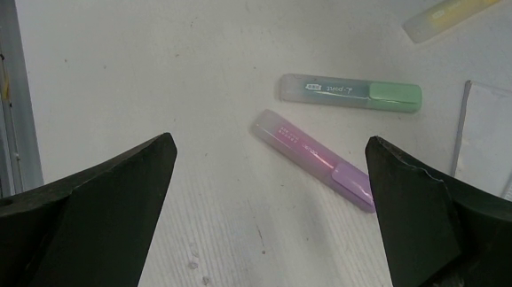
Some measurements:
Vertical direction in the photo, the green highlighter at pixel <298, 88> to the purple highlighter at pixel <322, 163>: down.
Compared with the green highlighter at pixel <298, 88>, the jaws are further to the left in the image.
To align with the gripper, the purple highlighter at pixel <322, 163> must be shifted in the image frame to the left.
